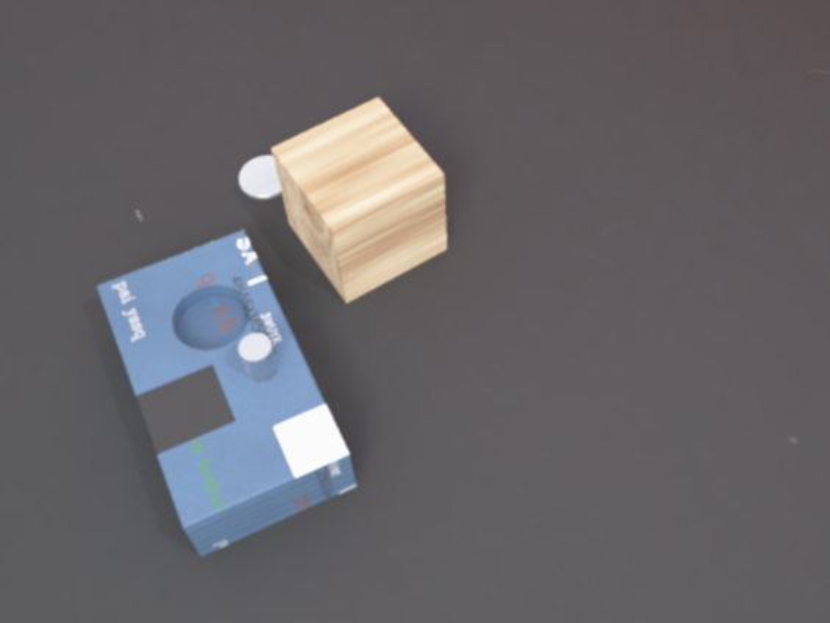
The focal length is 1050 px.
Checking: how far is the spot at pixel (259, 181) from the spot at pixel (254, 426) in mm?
approx. 106 millimeters
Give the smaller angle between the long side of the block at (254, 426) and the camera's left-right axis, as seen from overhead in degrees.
approx. 65 deg
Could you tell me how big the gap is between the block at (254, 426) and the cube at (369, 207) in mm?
approx. 18 millimeters
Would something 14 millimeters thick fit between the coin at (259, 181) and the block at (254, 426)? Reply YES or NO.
YES
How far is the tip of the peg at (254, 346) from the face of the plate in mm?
approx. 12 millimeters
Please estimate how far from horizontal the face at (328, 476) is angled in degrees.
approx. 90 deg
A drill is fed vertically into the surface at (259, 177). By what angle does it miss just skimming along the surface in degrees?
approx. 90 deg
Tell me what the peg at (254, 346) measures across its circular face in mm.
approx. 9 millimeters
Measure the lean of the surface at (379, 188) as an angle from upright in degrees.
approx. 90 deg
